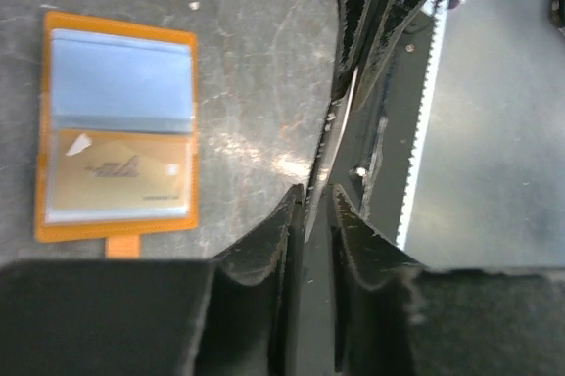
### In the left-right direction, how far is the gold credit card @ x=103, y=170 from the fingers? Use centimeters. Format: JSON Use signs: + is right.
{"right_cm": -14.9}

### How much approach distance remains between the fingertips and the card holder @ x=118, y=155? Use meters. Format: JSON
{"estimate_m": 0.089}

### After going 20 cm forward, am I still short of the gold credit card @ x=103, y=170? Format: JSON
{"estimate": false}

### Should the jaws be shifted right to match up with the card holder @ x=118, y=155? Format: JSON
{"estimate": false}

